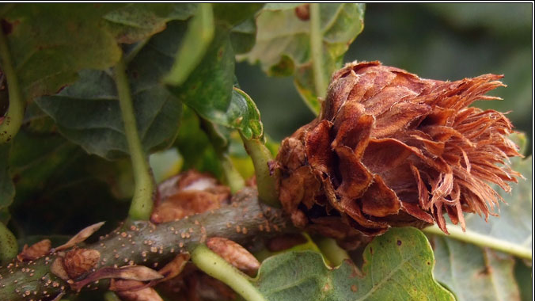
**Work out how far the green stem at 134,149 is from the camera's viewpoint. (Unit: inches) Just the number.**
3.6

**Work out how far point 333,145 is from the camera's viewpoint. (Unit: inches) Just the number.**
3.3

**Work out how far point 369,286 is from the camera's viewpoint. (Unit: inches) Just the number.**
3.5

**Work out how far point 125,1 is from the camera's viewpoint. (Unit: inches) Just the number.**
2.9

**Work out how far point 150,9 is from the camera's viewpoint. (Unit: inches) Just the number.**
2.9

